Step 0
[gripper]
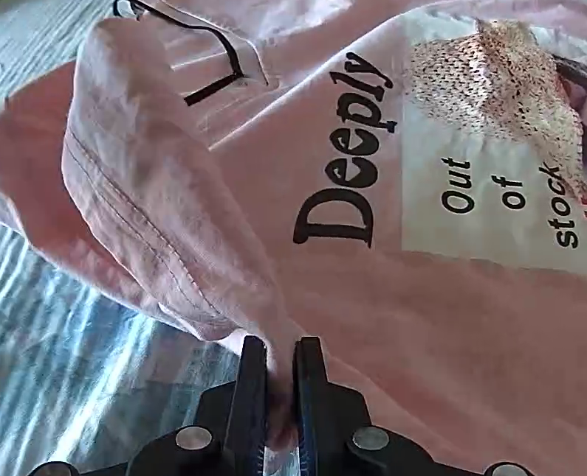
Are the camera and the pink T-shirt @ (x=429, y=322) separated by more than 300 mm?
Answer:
nope
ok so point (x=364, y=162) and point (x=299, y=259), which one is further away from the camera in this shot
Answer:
point (x=364, y=162)
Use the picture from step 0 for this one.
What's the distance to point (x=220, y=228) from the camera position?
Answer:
118 mm
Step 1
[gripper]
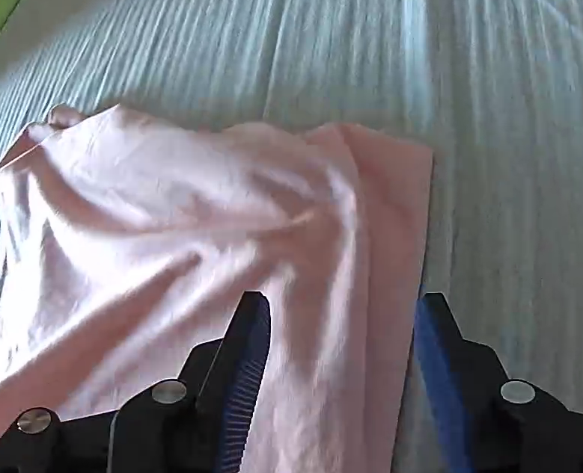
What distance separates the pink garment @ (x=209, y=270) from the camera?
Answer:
177 mm
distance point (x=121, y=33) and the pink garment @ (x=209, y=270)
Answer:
211 mm
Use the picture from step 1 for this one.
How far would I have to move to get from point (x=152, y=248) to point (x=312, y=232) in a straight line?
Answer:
71 mm
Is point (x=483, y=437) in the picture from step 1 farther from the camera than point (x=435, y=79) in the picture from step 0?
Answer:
nope
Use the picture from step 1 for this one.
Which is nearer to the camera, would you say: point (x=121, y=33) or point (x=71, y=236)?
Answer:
point (x=71, y=236)
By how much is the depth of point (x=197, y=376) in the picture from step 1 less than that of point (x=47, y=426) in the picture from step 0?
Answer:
60 mm
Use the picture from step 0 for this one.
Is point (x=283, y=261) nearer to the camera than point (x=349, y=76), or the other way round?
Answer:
point (x=283, y=261)
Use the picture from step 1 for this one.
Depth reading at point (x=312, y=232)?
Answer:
166 mm
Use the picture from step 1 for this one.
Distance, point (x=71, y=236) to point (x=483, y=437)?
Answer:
204 mm
